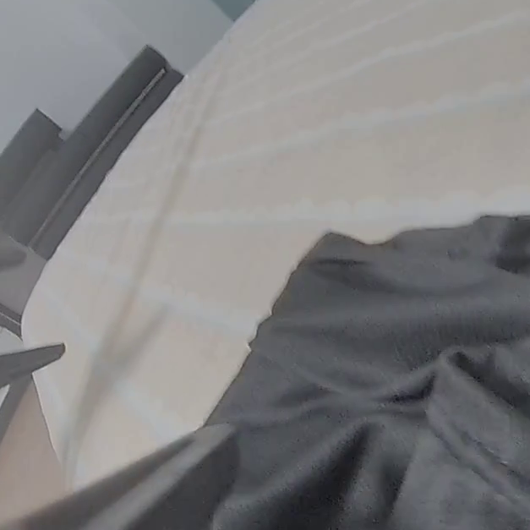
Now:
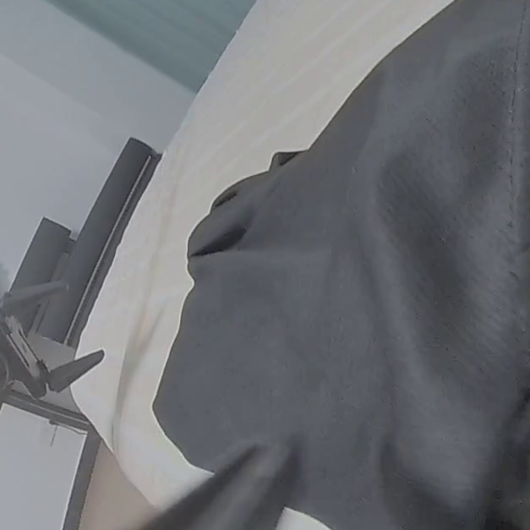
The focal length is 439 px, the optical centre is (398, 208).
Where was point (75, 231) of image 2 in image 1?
[66, 131]
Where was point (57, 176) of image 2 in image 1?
[59, 71]
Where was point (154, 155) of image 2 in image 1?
[170, 71]
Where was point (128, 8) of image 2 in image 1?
out of view
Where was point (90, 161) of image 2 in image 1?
[99, 60]
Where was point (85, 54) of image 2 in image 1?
out of view
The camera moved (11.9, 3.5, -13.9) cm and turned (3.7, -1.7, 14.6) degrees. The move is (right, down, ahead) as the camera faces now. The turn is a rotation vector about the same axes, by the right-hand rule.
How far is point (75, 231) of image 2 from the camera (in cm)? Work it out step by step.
In image 1: (66, 131)
Lens distortion: too large to triangulate
Depth ~ 204.8 cm
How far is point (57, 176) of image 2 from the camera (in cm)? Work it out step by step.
In image 1: (59, 71)
Lens distortion: too large to triangulate
Depth ~ 200.6 cm
